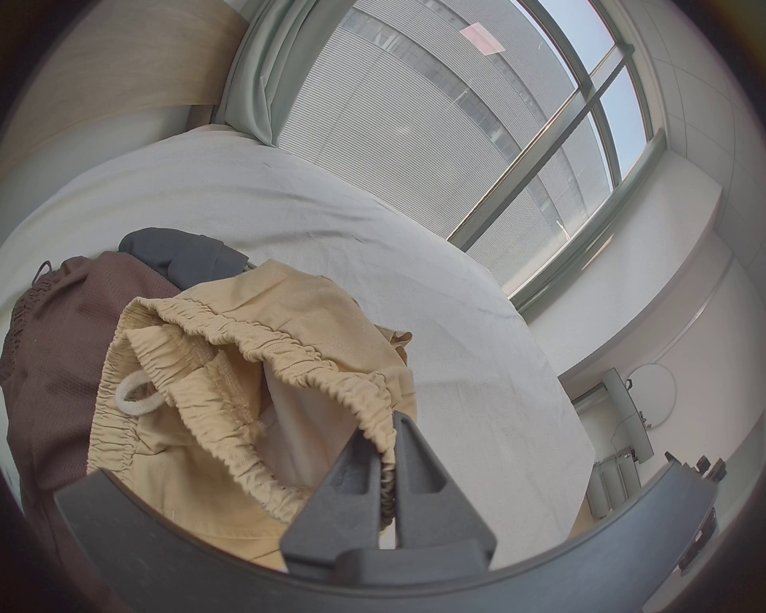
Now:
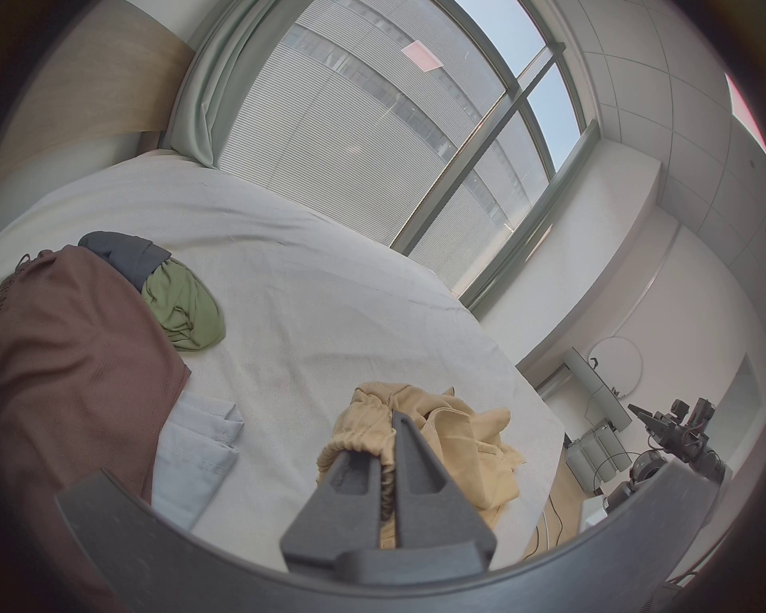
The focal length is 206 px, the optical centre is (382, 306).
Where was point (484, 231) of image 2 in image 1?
[544, 233]
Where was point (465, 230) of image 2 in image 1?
[526, 231]
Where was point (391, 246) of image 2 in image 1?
[450, 239]
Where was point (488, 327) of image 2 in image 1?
[536, 335]
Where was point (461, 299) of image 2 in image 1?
[513, 303]
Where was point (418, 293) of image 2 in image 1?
[481, 298]
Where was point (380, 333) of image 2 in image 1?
[461, 351]
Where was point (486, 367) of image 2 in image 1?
[541, 386]
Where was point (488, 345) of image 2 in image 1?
[541, 360]
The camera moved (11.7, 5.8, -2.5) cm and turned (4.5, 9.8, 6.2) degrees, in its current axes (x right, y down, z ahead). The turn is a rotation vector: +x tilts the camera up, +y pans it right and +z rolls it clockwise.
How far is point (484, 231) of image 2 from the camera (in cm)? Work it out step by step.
Same point in image 1: (544, 233)
Lens distortion: too large to triangulate
Depth: about 171.4 cm
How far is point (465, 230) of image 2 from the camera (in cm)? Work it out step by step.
Same point in image 1: (526, 231)
Lens distortion: too large to triangulate
Depth: about 163.2 cm
